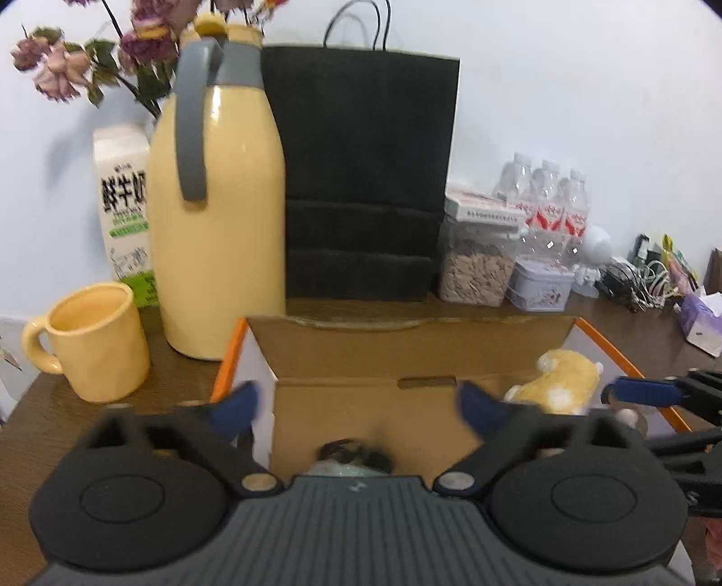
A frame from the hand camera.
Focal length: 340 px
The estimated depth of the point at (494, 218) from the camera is 37.2 centimetres.
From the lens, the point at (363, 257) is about 42.4 centimetres away.
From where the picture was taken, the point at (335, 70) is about 32.7 centimetres away.
